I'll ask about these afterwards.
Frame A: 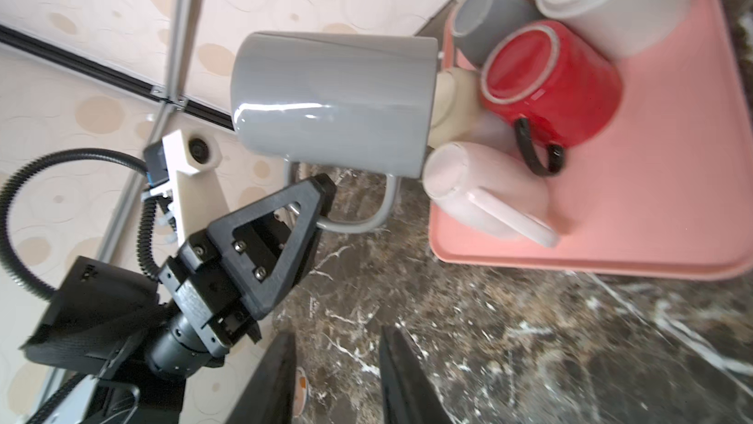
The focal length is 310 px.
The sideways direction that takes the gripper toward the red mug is right.
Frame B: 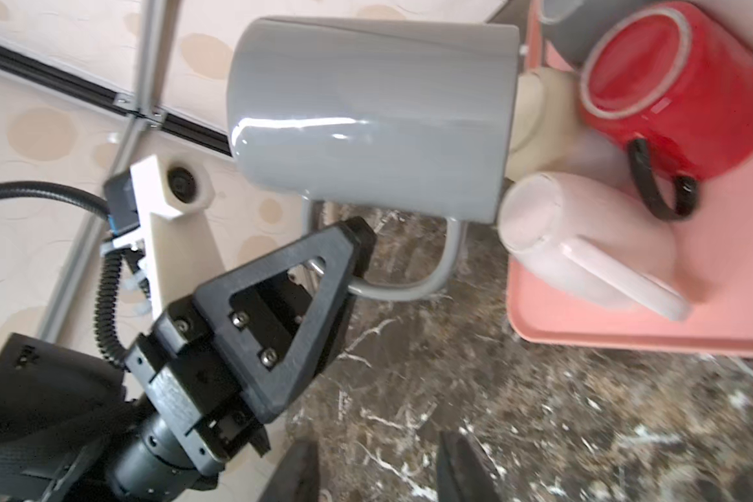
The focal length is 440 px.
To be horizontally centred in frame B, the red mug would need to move left.
